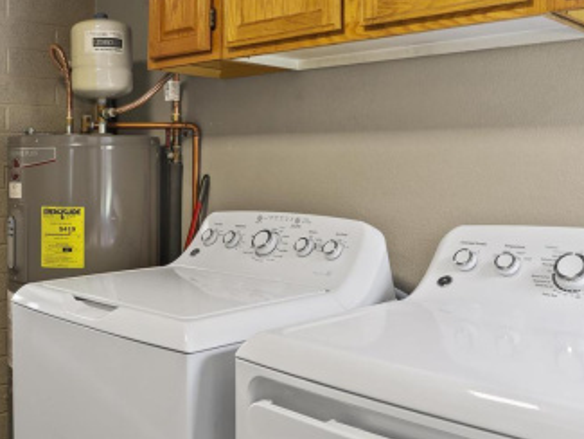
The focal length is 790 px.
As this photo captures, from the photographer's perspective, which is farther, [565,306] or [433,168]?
[433,168]

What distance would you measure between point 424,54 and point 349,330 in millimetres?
851

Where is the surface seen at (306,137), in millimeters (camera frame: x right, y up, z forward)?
(35, 240, 2298)

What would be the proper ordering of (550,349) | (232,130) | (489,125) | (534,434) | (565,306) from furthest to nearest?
(232,130) → (489,125) → (565,306) → (550,349) → (534,434)

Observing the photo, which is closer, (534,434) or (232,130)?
(534,434)

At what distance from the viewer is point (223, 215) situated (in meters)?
2.30

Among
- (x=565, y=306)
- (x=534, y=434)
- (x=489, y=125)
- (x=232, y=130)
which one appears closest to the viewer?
(x=534, y=434)

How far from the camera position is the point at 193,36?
6.84 ft

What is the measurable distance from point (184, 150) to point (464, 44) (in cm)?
112

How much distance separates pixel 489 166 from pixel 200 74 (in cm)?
92

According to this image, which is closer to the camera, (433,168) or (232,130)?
(433,168)

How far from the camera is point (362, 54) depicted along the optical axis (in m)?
2.03

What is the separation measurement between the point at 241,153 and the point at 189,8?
553mm

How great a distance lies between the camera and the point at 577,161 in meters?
1.78

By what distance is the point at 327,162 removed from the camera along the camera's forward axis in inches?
88.4

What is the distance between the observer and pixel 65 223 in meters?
2.41

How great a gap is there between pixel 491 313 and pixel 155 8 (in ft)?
4.09

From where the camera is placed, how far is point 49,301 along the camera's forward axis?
1.78 meters

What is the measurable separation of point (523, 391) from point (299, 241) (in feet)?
3.35

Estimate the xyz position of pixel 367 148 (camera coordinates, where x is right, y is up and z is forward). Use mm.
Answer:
(194, 194, 2149)

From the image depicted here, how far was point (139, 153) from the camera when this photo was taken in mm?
2486

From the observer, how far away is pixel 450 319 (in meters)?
1.56

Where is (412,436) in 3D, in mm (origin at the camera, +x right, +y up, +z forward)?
(167, -309, 1189)
